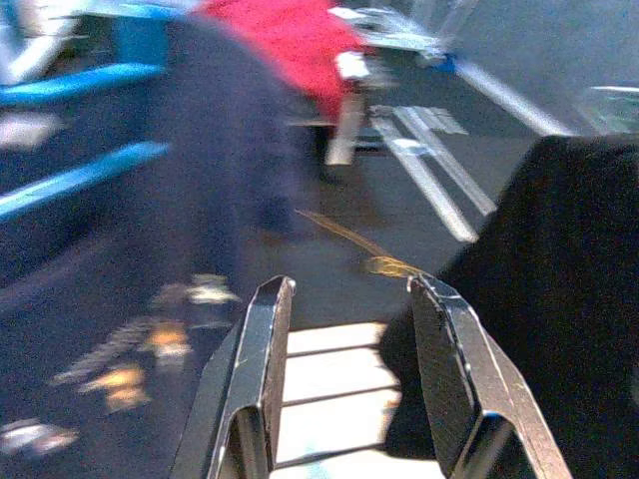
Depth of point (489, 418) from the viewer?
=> Along the camera's viewing axis, point (489, 418) is 0.068 m out.
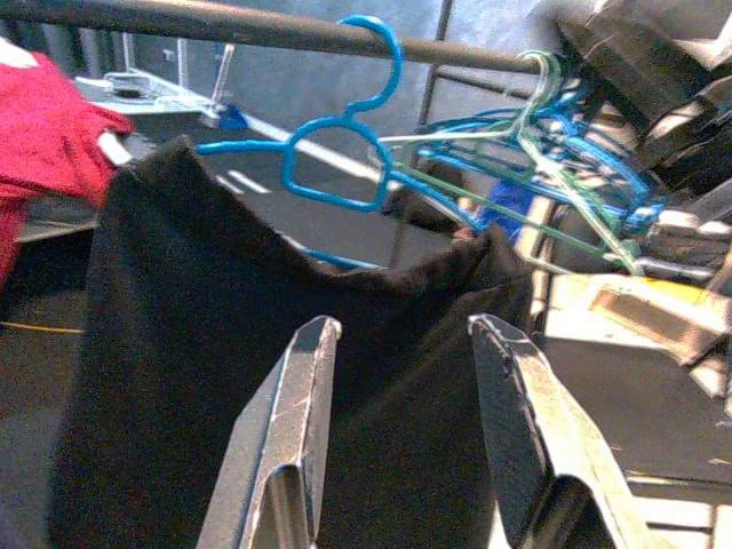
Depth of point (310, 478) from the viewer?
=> Along the camera's viewing axis, point (310, 478) is 0.069 m out.
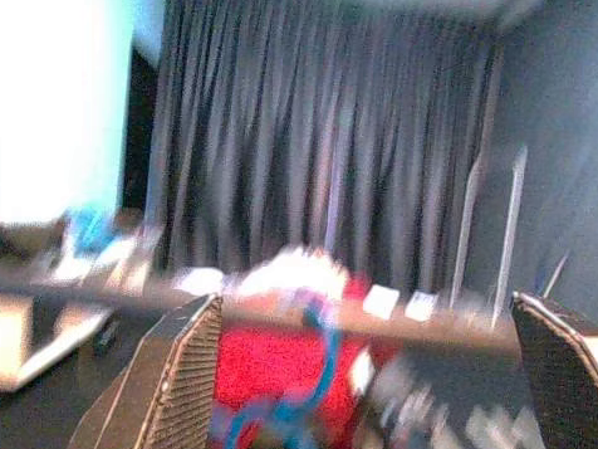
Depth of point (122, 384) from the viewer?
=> Along the camera's viewing axis, point (122, 384) is 0.081 m out.
